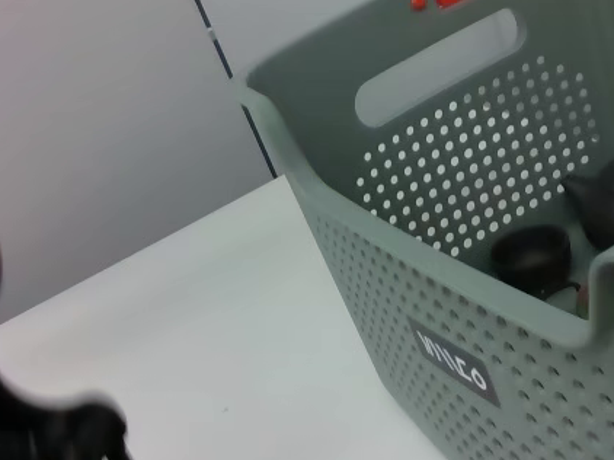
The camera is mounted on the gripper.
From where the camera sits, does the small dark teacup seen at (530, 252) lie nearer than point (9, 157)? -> Yes
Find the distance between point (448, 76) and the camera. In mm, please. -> Somewhere near 944 millimetres.
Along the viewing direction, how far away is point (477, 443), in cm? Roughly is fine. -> It's 35 centimetres away.
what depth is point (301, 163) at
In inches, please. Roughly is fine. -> It's about 15 inches away.
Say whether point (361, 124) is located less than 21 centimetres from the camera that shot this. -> No
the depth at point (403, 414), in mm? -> Approximately 464 millimetres.
